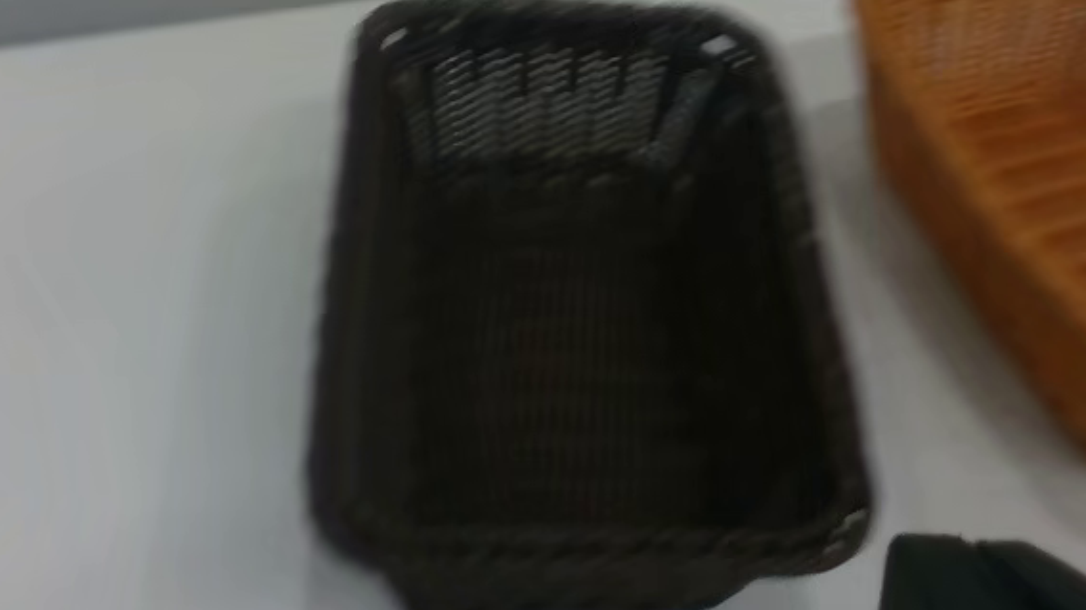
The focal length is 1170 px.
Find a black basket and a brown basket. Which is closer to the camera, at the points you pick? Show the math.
Black basket: pixel (572, 345), depth ~ 56.2 cm
Brown basket: pixel (1031, 134), depth ~ 67.8 cm
Depths: 56.2 < 67.8
Answer: black basket
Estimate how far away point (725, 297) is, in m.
0.541
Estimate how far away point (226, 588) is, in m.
0.492
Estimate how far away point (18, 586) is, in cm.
48.8
